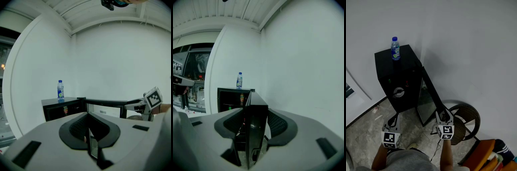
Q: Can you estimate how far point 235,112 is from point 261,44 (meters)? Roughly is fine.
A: 1.37
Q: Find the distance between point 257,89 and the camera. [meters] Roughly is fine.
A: 0.98
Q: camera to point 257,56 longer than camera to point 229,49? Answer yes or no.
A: Yes.
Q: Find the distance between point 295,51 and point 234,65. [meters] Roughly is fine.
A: 0.92
